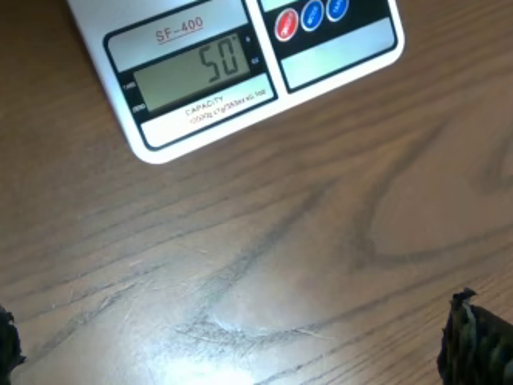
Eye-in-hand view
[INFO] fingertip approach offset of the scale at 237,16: 16 cm
